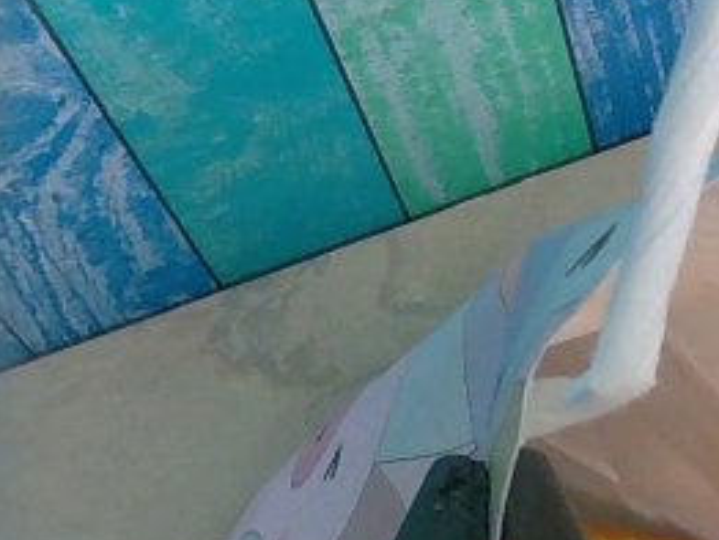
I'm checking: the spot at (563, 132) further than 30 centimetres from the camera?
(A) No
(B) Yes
B
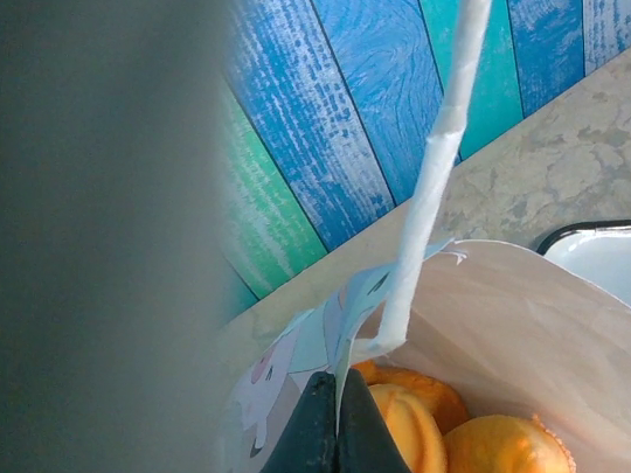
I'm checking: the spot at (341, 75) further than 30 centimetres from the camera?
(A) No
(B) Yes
B
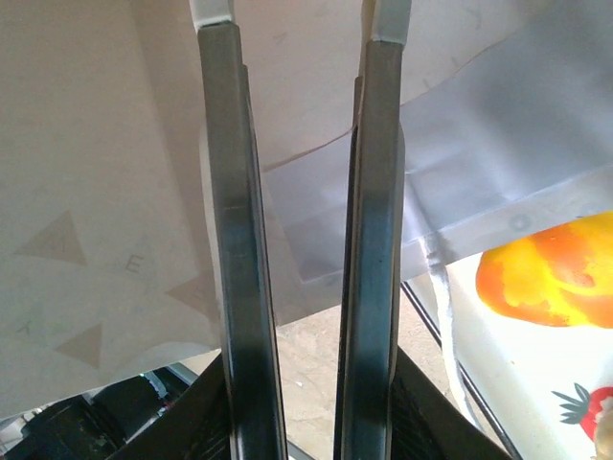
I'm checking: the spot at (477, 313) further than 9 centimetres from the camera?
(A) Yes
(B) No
A
